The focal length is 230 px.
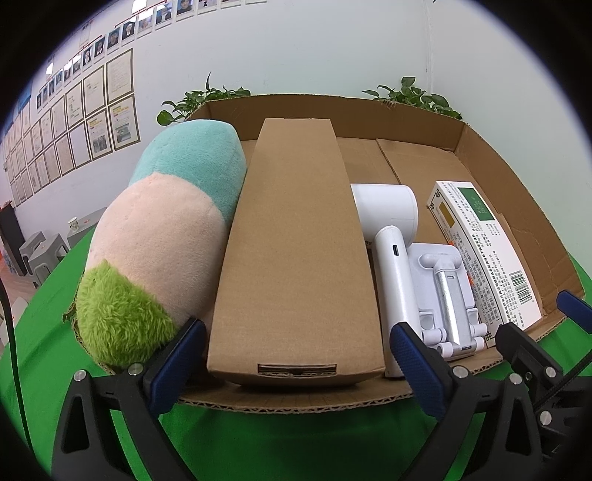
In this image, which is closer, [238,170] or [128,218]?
[128,218]

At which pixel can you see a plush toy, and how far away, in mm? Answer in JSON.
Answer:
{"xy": [159, 236], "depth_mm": 92}

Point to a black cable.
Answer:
(11, 333)

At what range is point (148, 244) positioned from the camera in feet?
0.289

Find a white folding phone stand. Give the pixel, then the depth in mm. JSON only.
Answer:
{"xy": [444, 289], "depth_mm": 156}

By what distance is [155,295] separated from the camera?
84 millimetres

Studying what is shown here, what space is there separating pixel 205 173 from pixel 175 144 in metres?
0.034

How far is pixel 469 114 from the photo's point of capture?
0.618 metres

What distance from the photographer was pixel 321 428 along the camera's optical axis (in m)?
0.116

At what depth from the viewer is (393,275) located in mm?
149

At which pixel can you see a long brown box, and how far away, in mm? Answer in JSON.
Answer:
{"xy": [296, 241], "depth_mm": 127}

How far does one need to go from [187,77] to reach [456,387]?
1414 mm

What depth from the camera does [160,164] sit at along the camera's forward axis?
0.113 metres

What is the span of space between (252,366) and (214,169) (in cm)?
11.5

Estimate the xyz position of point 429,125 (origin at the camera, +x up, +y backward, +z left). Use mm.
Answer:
(230, -301, -231)

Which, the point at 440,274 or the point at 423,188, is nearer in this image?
the point at 440,274

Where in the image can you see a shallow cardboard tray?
[518,207]

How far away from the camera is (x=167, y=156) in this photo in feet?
0.379

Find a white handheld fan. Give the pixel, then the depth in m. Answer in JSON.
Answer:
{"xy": [392, 236], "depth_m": 0.162}

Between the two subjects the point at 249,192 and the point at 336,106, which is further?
the point at 336,106

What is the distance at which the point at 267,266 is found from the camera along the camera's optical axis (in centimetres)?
11.6

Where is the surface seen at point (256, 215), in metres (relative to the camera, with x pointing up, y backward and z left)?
(0.025, -0.139, 0.025)

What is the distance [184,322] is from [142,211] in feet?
0.196
